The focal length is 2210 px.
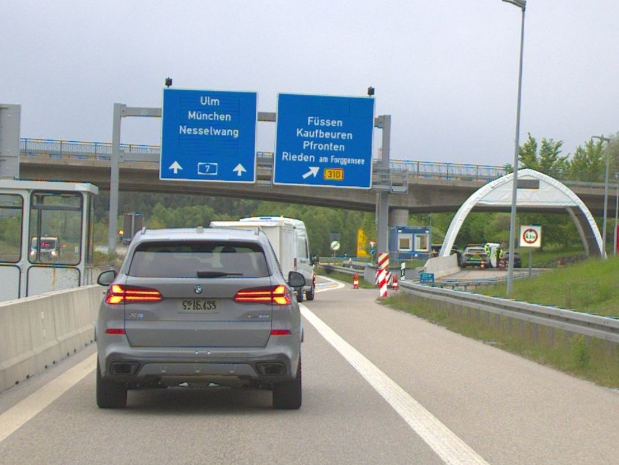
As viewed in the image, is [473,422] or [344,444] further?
[473,422]

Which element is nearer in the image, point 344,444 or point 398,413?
point 344,444

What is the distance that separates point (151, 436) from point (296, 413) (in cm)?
273

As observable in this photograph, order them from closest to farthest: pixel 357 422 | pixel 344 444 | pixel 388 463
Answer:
pixel 388 463 < pixel 344 444 < pixel 357 422

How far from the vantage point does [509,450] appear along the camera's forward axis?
17.3 meters

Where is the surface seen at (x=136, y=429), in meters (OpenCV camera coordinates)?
(-1.46, 1.65, 18.63)

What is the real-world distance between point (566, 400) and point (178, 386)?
4.52 meters

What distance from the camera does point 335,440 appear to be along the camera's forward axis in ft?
58.6

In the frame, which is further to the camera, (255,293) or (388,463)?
(255,293)

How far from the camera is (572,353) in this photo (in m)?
31.8

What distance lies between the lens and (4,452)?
644 inches

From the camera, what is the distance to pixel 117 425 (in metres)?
19.3

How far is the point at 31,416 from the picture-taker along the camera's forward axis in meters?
20.0

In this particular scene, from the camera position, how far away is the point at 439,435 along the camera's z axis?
18.6 meters

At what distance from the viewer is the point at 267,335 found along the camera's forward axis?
65.8ft

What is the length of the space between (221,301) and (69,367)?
27.2 ft

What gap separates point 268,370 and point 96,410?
6.37 feet

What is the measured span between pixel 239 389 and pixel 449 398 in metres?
3.01

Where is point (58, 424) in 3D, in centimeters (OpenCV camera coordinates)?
(-219, 166, 1921)

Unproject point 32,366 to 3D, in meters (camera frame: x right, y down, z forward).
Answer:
(-3.10, 1.49, 24.64)

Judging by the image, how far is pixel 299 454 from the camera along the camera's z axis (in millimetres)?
16677

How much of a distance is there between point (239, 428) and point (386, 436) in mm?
1320

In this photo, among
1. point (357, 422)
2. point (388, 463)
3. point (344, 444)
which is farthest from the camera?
point (357, 422)
